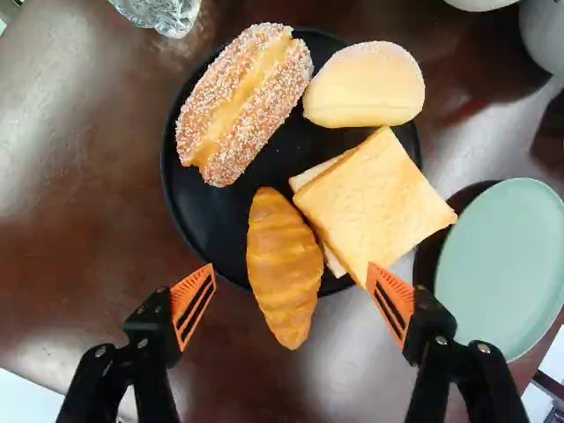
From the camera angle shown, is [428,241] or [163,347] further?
[428,241]

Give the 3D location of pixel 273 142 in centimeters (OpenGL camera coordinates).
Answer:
(-1.6, 7.5, -20.3)

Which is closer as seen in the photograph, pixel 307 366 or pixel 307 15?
pixel 307 15

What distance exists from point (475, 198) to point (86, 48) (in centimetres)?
41.2

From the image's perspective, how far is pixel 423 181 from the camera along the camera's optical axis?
190mm

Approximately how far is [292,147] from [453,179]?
20.3cm

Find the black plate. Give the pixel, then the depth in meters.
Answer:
(211, 211), 0.195 meters

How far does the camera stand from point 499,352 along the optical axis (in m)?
0.10

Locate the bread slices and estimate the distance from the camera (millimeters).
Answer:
(374, 204), 186 millimeters

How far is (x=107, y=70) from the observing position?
172mm

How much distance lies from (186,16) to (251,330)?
282 mm

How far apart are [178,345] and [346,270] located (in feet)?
0.47

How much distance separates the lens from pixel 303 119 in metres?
0.21

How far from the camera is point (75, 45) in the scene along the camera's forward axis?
0.542ft

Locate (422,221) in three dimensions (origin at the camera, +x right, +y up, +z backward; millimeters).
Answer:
(121, -1, -190)

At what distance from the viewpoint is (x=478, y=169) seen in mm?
260

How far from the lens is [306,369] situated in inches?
9.39

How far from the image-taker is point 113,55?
0.564 ft

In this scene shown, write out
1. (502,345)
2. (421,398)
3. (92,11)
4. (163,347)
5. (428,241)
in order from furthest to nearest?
(502,345) → (428,241) → (92,11) → (163,347) → (421,398)
